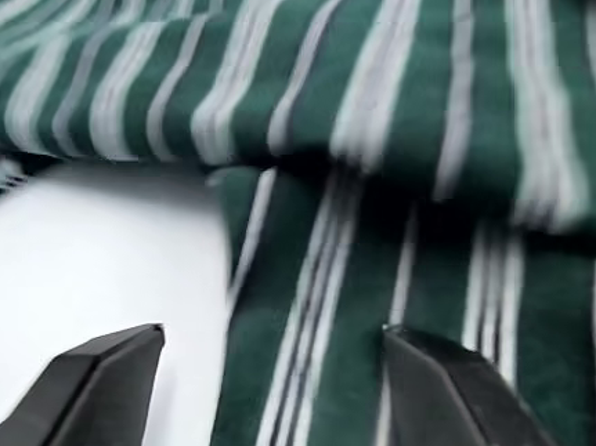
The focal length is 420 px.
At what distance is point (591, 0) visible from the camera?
0.137 m

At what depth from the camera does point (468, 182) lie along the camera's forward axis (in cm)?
10.5

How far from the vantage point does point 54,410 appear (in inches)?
2.16

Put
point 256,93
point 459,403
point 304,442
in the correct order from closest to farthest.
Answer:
point 459,403 < point 304,442 < point 256,93

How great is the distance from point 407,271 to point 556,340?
0.033 meters

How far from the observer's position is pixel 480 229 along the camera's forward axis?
10.8 cm

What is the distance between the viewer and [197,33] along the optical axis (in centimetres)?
14.5

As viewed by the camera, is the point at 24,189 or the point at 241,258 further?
the point at 24,189

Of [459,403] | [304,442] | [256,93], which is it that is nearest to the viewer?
[459,403]

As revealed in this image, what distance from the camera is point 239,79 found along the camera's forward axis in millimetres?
129

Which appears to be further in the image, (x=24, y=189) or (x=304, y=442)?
(x=24, y=189)

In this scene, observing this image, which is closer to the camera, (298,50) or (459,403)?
(459,403)

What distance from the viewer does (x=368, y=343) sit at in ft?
0.311

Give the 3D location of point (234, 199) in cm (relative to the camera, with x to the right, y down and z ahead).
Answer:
(-1.7, -0.6, 11.0)

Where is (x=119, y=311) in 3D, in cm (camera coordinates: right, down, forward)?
(-5.3, 2.6, 11.8)

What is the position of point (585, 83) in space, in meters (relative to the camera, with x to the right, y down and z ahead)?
(0.073, -0.034, 0.122)

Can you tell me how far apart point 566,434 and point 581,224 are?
0.045m

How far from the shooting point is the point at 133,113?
0.133m

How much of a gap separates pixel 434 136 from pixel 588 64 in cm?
5.2

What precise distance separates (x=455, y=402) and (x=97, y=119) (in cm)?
13.0

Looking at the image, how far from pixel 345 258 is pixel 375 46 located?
6.1 cm

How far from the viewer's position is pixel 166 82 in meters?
0.135

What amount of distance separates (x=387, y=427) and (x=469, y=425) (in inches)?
1.20
